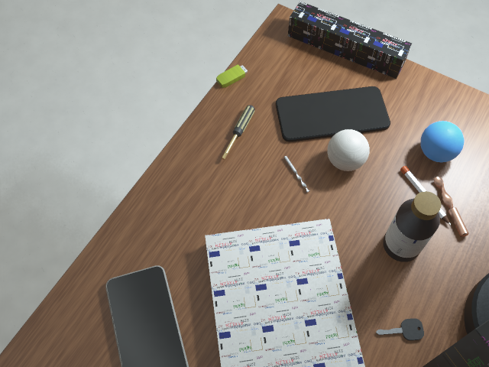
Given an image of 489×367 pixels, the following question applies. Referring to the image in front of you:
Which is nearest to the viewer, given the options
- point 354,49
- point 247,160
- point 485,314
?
point 485,314

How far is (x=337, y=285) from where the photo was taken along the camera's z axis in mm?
692

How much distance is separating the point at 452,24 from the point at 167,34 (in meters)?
0.997

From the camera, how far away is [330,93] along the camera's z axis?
848 mm

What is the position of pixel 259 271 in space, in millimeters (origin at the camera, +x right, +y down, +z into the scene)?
(18, 109, 701)

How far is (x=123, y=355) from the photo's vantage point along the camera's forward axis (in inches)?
26.23

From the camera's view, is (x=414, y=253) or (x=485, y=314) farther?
(x=414, y=253)

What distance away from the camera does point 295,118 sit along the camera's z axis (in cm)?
82.7

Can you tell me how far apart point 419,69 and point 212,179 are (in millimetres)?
371

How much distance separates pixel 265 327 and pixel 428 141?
0.333 meters

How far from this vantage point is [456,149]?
0.761 m

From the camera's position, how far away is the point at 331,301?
683mm

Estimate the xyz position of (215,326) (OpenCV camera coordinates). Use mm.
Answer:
(-36, 173, 691)

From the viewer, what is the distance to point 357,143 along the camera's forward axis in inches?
29.55

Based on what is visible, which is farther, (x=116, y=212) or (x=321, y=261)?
(x=116, y=212)

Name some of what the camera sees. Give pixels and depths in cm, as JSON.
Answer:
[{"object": "plug", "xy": [231, 76], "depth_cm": 86.2}, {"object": "ball", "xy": [442, 141], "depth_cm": 75.7}]

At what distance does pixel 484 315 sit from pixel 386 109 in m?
0.322

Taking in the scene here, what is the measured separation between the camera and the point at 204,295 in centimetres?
70.9
